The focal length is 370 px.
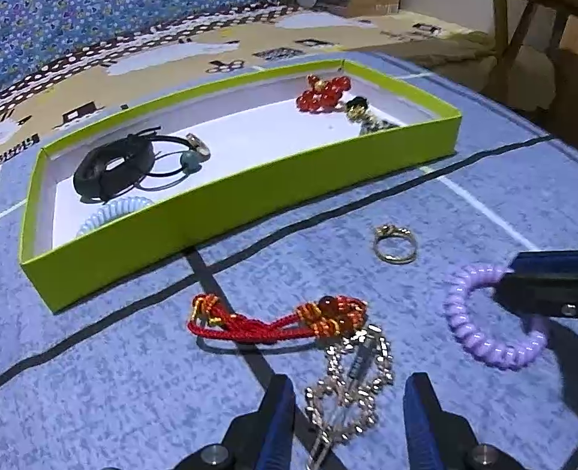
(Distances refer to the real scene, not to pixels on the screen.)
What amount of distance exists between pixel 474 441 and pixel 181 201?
0.147 metres

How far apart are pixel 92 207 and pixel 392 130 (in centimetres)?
19.3

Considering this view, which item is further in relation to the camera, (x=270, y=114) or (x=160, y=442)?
(x=270, y=114)

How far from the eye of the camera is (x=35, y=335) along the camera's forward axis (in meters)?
0.147

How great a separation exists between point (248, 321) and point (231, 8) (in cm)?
149.9

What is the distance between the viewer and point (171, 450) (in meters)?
0.107

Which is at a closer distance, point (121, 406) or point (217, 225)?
point (121, 406)

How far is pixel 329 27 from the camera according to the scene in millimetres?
981

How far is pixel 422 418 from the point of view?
85 millimetres

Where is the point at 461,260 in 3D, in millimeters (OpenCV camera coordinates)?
(84, 11, 166)

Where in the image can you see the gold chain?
(353,386)

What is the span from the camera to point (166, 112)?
27.9cm

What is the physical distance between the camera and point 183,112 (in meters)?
0.286

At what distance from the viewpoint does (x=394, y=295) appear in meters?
0.153

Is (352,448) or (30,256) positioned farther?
(30,256)

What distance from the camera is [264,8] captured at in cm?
128.6

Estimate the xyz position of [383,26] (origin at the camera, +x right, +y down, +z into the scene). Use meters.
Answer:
(0.265, -0.669, 1.009)

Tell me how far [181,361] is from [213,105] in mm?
225
